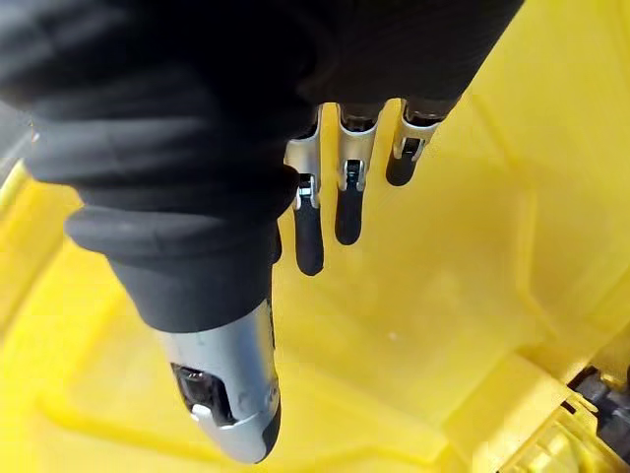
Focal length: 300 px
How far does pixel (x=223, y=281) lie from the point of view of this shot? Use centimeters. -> 5.8 cm
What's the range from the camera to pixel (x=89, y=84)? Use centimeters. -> 4.0 cm
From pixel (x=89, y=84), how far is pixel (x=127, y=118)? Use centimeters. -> 0.6 cm
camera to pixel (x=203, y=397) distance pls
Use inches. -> 2.8 in
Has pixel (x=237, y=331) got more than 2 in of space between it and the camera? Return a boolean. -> True
